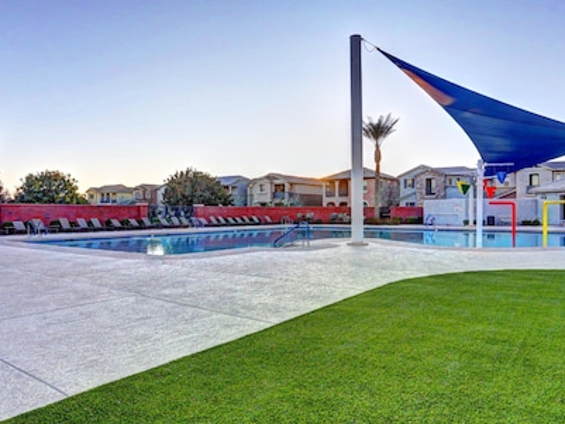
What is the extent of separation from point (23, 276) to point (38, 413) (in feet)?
22.1

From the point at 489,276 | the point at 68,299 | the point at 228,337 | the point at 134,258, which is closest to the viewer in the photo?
the point at 228,337

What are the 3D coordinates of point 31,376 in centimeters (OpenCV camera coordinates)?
(-201, 132, 345)

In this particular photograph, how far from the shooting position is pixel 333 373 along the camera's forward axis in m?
3.53

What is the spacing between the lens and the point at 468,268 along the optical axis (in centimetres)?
989

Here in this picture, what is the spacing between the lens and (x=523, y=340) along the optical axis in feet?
14.5

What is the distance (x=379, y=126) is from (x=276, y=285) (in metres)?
33.1

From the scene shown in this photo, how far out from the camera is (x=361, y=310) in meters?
5.63

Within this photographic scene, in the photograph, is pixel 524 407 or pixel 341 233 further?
pixel 341 233

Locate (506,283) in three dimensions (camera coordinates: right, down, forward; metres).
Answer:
(3.70, 1.20, 7.73)

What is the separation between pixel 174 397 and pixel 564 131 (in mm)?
12500

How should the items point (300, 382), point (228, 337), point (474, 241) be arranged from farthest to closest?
point (474, 241), point (228, 337), point (300, 382)

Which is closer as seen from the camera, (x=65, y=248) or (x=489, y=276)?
(x=489, y=276)

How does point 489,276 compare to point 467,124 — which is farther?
point 467,124

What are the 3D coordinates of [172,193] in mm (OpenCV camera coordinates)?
(-9637, -1582, 38551)

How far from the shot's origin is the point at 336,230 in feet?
99.3

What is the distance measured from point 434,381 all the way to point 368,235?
23.6m

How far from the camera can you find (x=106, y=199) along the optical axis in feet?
215

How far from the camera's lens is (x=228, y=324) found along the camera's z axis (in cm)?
508

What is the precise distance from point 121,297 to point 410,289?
174 inches

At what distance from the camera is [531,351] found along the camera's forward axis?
4.10 meters

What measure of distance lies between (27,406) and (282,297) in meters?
4.07

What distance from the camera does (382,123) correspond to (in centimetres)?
3855
